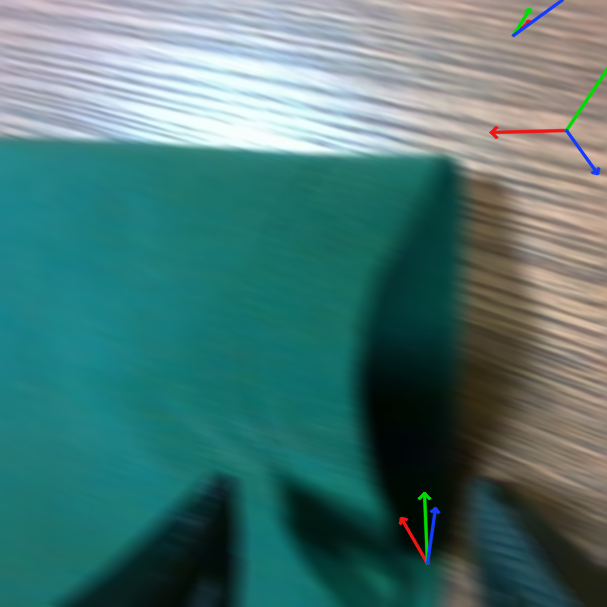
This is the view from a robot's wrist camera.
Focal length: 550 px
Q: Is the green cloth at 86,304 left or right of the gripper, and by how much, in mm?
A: left by 68
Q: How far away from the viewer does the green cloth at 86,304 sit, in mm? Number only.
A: 131
